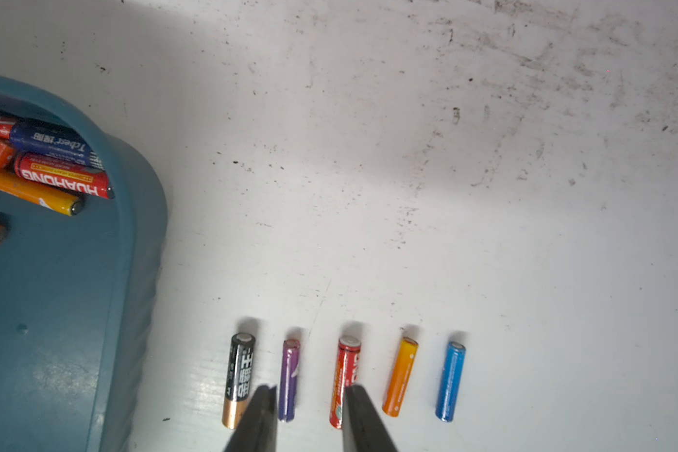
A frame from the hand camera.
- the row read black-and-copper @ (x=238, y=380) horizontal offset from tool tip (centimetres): left by 4
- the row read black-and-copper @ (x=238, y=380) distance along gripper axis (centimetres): 6
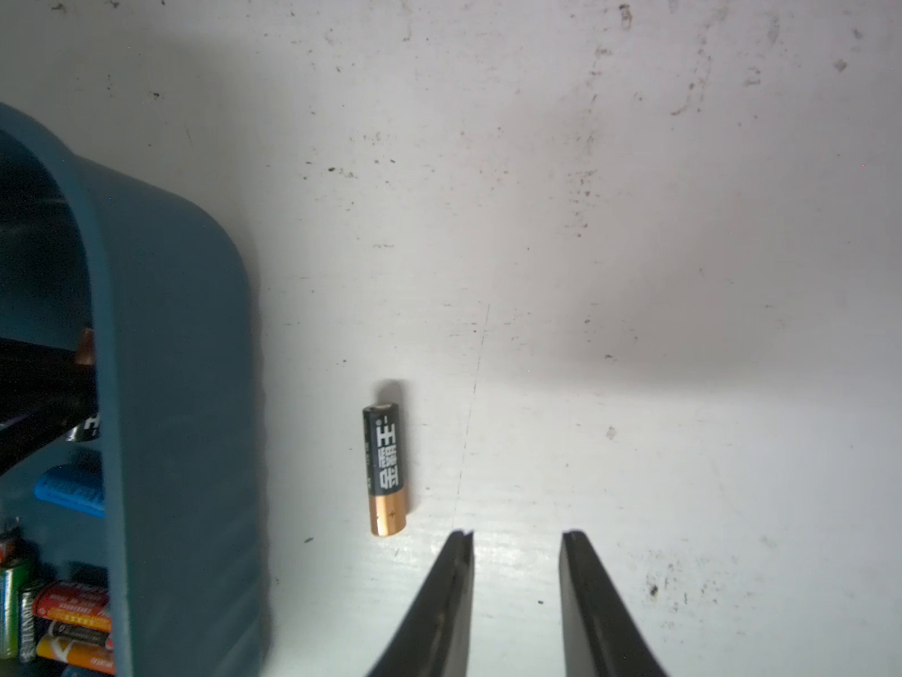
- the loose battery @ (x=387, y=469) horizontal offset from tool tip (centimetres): left by 5
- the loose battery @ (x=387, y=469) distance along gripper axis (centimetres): 5
